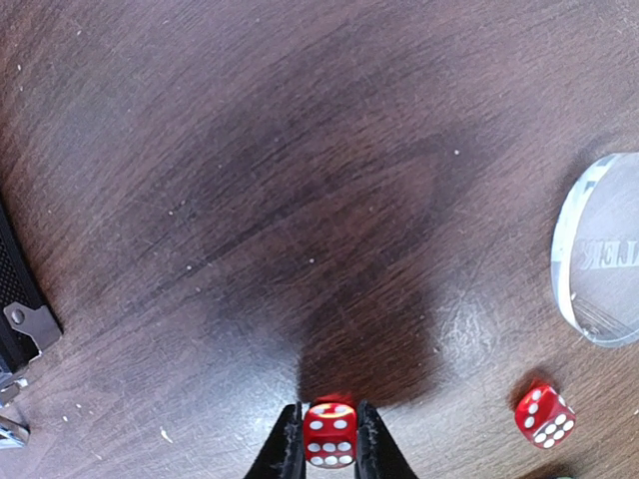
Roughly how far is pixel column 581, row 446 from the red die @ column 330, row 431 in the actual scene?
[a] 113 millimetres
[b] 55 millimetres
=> a
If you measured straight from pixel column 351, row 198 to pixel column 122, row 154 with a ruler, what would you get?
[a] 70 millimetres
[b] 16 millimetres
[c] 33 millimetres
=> a
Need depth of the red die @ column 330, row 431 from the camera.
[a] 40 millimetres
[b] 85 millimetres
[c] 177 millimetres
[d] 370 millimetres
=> b
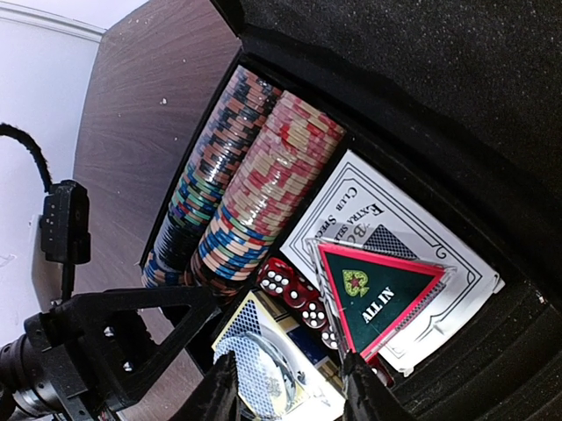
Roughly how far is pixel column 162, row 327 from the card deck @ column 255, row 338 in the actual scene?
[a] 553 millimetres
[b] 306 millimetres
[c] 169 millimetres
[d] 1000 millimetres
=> c
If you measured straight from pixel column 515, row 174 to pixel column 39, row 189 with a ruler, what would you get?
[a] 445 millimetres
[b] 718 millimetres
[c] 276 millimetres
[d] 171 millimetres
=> b
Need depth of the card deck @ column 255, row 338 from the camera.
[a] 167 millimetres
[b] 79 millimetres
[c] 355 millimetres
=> a
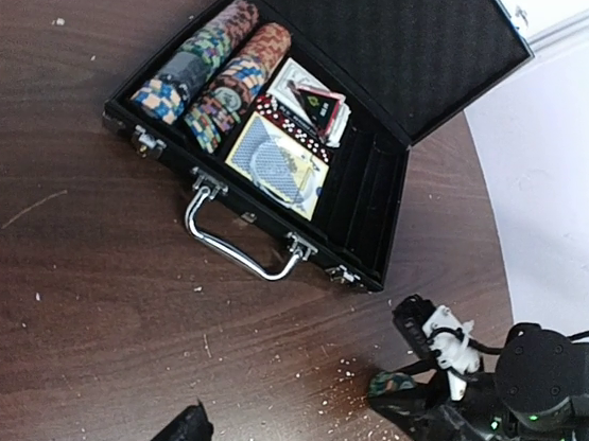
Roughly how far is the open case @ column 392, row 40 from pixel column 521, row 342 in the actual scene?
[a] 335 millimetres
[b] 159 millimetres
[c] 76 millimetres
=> a
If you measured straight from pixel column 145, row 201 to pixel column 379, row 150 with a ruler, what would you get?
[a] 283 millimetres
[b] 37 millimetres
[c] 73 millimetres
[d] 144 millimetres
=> a
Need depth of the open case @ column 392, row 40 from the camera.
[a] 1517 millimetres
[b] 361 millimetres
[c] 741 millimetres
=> b
